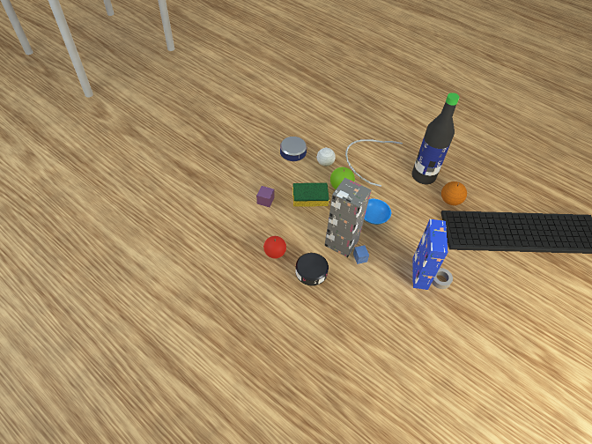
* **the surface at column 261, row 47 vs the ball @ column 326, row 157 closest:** The ball @ column 326, row 157
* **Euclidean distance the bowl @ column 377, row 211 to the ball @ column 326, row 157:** 0.23 m
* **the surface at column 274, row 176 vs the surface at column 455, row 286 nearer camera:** The surface at column 455, row 286
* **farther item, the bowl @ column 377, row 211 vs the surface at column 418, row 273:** The bowl @ column 377, row 211
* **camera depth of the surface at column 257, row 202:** 1.37 m
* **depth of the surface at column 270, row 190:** 1.36 m
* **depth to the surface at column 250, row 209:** 1.37 m
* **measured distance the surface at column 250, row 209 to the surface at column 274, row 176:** 0.15 m
